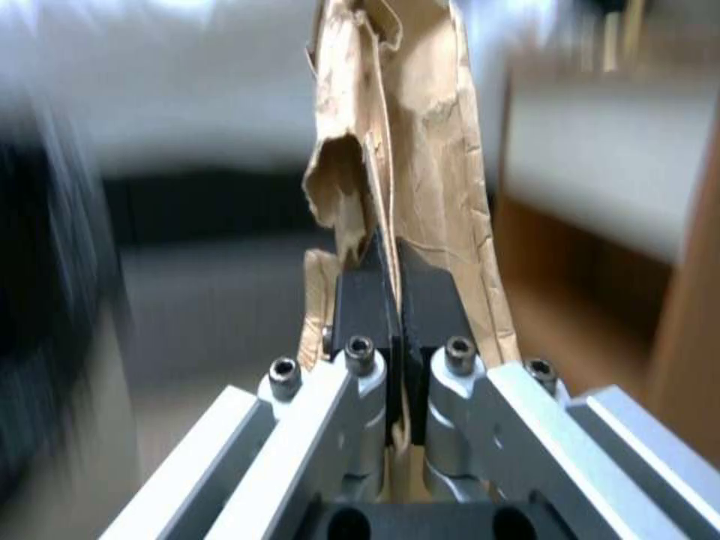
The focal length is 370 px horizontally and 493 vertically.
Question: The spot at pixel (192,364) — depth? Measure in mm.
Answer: 611 millimetres

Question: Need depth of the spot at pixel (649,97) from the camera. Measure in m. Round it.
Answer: 0.44 metres

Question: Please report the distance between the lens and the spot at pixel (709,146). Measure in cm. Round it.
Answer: 38 centimetres

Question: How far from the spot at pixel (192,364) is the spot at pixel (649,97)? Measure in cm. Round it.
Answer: 71 centimetres

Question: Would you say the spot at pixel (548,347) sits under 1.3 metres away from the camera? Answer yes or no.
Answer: yes

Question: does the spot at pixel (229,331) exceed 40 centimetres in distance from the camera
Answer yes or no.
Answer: yes

